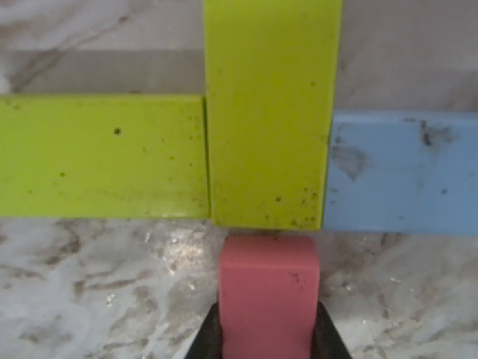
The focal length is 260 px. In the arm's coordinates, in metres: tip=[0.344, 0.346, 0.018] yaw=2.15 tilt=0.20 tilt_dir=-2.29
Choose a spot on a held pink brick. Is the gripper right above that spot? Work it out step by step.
Held pink brick: at (268, 292)
Where the gripper would land: (269, 317)
Error right in the picture: about 0.000 m
Error up in the picture: about 0.024 m
Picture right, in the arm's axes = (cos(yaw), sin(yaw)) = (cos(2.15), sin(2.15)) = (-0.547, 0.837)
Picture up, in the arm's axes = (-sin(yaw), cos(yaw)) = (-0.837, -0.547)
Move = error right * picture right + error up * picture up = 0.000 * (-0.547, 0.837) + 0.024 * (-0.837, -0.547) = (-0.020, -0.013) m
Goal = tip + move = (0.344, 0.346) + (-0.020, -0.013) = (0.324, 0.333) m
Length of the move = sqrt((-0.020)^2 + (-0.013)^2) = 0.024 m
Lined up (within 0.02 m)? 0.024 >= 0.02, so no
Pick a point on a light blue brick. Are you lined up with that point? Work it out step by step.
Light blue brick: at (451, 173)
Where the gripper would land: (269, 317)
Error right in the picture: about 0.045 m
Error up in the picture: about 0.056 m
Picture right, in the arm's axes = (cos(yaw), sin(yaw)) = (cos(2.15), sin(2.15)) = (-0.547, 0.837)
Picture up, in the arm's axes = (-sin(yaw), cos(yaw)) = (-0.837, -0.547)
Move = error right * picture right + error up * picture up = 0.045 * (-0.547, 0.837) + 0.056 * (-0.837, -0.547) = (-0.071, 0.007) m
Goal = tip + move = (0.344, 0.346) + (-0.071, 0.007) = (0.273, 0.353) m
Length of the move = sqrt((-0.071)^2 + 0.007^2) = 0.071 m
Lined up (within 0.02 m)? 0.071 >= 0.02, so no
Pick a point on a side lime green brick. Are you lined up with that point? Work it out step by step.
Side lime green brick: at (88, 157)
Where the gripper would land: (269, 317)
Error right in the picture: about -0.044 m
Error up in the picture: about 0.059 m
Picture right, in the arm's axes = (cos(yaw), sin(yaw)) = (cos(2.15), sin(2.15)) = (-0.547, 0.837)
Picture up, in the arm's axes = (-sin(yaw), cos(yaw)) = (-0.837, -0.547)
Move = error right * picture right + error up * picture up = -0.044 * (-0.547, 0.837) + 0.059 * (-0.837, -0.547) = (-0.025, -0.069) m
Goal = tip + move = (0.344, 0.346) + (-0.025, -0.069) = (0.319, 0.277) m
Length of the move = sqrt((-0.025)^2 + (-0.069)^2) = 0.073 m
Lined up (within 0.02 m)? 0.073 >= 0.02, so no
